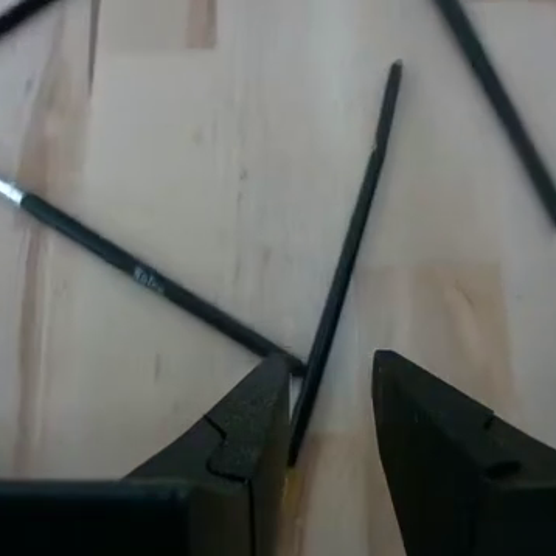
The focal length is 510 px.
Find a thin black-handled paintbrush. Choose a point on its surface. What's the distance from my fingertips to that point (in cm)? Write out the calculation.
Where the fingertips would meet: at (330, 371), depth ≈ 11.0 cm
Thin black-handled paintbrush: at (367, 191), depth ≈ 15.0 cm
Ahead = object depth - fingertip depth = 15.0 - 11.0 = 4.0 cm
Right of the fingertips ≈ 1.5 cm
Down from the fingertips ≈ -4.7 cm
Distance = √(ahead² + right² + down²) = √(4.0² + 1.5² + (-4.7)²) = 6.4 cm
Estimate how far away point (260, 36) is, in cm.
16.8
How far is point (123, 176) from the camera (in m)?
0.158
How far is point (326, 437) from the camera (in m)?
0.136
